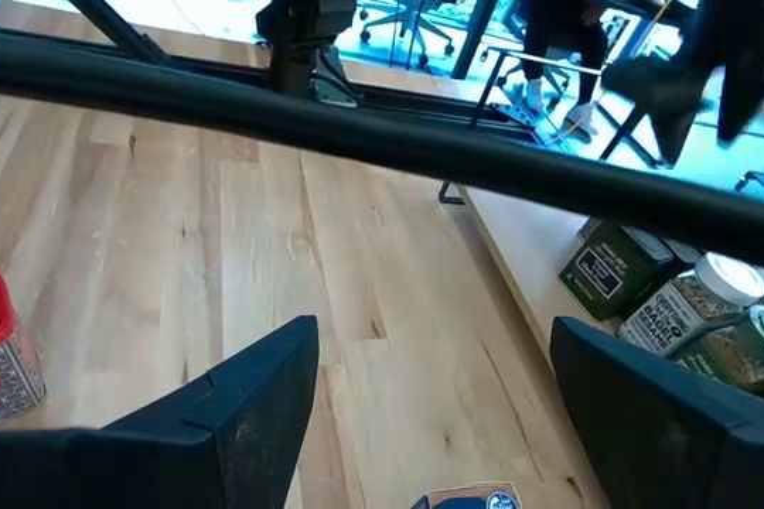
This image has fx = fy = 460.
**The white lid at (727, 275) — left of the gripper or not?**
Nope.

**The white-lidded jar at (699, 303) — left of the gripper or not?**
Nope.

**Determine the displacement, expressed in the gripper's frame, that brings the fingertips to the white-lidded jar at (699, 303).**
Right 0.212 metres, down 0.092 metres and forward 0.203 metres.

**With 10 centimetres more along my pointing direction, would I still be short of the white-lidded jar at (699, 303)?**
Yep.

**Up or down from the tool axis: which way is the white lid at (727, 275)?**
Down.

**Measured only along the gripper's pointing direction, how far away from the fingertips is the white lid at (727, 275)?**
0.201 metres.

